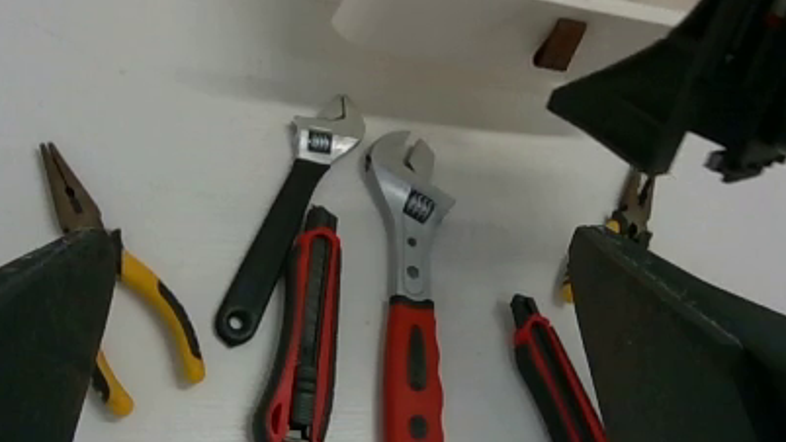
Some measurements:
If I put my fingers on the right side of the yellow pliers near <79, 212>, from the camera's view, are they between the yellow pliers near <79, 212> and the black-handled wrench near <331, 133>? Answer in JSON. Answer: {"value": "yes"}
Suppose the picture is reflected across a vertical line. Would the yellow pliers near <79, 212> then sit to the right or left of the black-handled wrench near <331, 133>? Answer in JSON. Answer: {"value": "right"}
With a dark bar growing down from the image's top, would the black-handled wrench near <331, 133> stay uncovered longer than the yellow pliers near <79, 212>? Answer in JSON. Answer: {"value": "no"}
